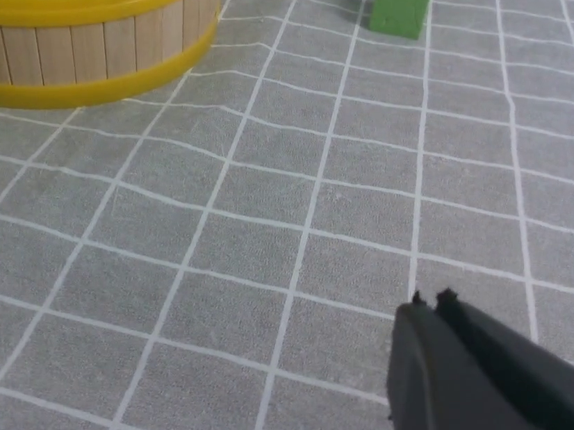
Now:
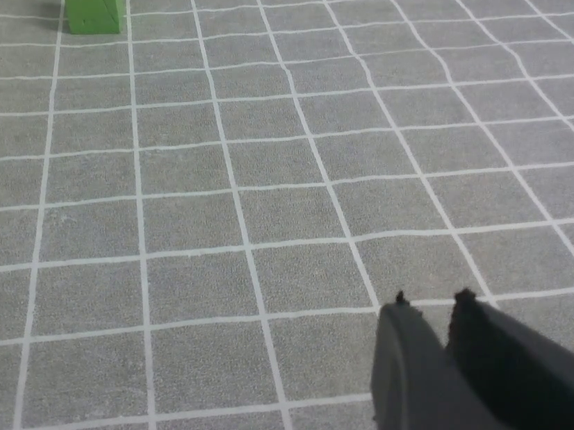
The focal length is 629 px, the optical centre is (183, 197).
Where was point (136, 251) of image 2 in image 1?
[408, 246]
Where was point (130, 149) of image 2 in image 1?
[415, 150]
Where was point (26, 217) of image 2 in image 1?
[303, 184]
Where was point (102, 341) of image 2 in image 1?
[363, 318]
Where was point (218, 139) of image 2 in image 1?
[511, 165]
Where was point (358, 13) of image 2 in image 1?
out of view
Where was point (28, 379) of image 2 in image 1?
[289, 328]
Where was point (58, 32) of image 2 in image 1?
[356, 25]
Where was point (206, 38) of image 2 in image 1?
[509, 63]
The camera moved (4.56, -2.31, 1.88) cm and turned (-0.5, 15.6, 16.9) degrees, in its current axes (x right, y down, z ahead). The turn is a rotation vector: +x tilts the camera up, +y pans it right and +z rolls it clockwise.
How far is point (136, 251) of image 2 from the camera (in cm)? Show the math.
Same point in image 1: (408, 246)
Lens distortion: small
Corrected for the turn = (408, 246) rotated by (0.5, -15.6, -16.9) degrees = (234, 199)
Shift in x = 234 - 136 = 98 px
Pixels from centre = 234 - 183 = 51 px
Depth = (focal length * move right - pixels from centre * move ahead) / shift = (629 * 4.56 - 51 * 1.88) / 98 = (2868.24 - 95.88) / 98 = 2772.36 / 98 = 28.3 cm
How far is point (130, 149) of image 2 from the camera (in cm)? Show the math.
Same point in image 1: (415, 150)
Lens distortion: small
Corrected for the turn = (415, 150) rotated by (0.5, -15.6, -16.9) degrees = (214, 110)
Shift in x = 214 - 130 = 84 px
Pixels from centre = 214 - 183 = 31 px
Depth = (focal length * move right - pixels from centre * move ahead) / shift = (629 * 4.56 - 31 * 1.88) / 84 = (2868.24 - 58.28) / 84 = 2809.96 / 84 = 33.5 cm
